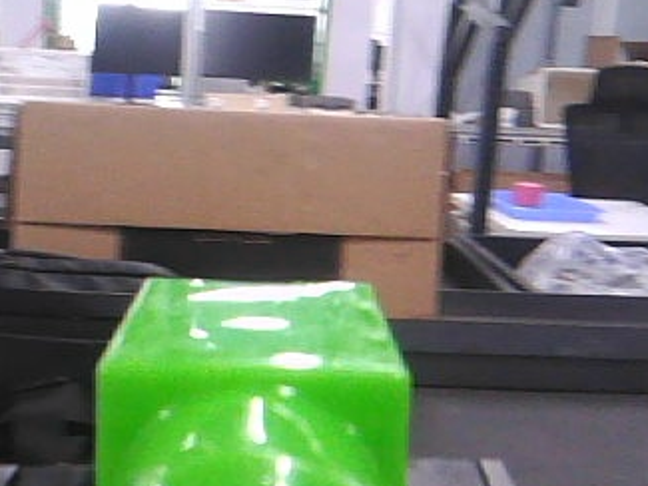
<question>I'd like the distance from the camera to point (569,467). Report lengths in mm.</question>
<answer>I'd say 900 mm.</answer>
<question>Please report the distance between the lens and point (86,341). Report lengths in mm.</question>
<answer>Approximately 860 mm.</answer>
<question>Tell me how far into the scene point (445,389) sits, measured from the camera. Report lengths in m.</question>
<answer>The camera is 1.074 m from point (445,389).</answer>
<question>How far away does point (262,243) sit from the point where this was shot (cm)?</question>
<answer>Looks like 103.0 cm.</answer>
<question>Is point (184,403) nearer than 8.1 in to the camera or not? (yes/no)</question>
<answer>Yes.</answer>
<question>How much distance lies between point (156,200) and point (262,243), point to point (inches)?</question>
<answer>That's roughly 4.7 in.</answer>
